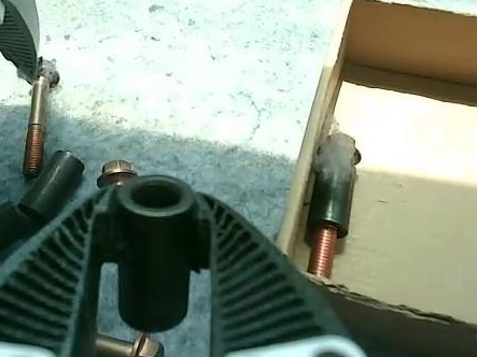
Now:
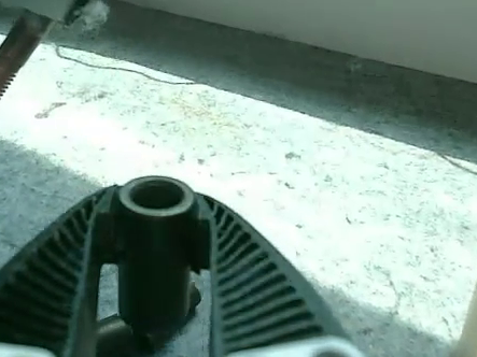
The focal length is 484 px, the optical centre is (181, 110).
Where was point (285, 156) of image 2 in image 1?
[149, 10]
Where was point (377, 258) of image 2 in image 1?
[240, 84]
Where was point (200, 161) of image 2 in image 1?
[67, 37]
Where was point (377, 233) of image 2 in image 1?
[239, 62]
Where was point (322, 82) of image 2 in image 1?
out of view
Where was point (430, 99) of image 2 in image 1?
out of view
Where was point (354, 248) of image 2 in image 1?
[219, 81]
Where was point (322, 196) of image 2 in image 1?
[187, 40]
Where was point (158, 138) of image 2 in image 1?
hidden
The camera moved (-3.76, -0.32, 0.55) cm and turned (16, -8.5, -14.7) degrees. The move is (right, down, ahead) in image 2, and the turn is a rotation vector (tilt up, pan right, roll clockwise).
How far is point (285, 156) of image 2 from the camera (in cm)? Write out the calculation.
Match in image 1: (149, 10)
Lens distortion: small
Corrected for the turn = (149, 10) rotated by (-16, 8.5, 14.7) degrees = (229, 150)
Disparity in x = 229 - 285 = -56 px
Pixels from centre = 229 - 181 = 48 px
Depth = (focal length * move right - pixels from centre * move ahead) / disparity = (484 * (-3.76) - 48 * 0.55) / (-56) = (-1819.84 - 26.4) / (-56) = -1846.24 / (-56) = 33.0 cm
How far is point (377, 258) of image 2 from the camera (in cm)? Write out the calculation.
Match in image 1: (240, 84)
Lens distortion: small
Corrected for the turn = (240, 84) rotated by (-16, 8.5, 14.7) degrees = (304, 248)
Disparity in x = 304 - 377 = -73 px
Pixels from centre = 304 - 181 = 123 px
Depth = (focal length * move right - pixels from centre * move ahead) / disparity = (484 * (-3.76) - 123 * 0.55) / (-73) = (-1819.84 - 67.65) / (-73) = -1887.49 / (-73) = 25.9 cm
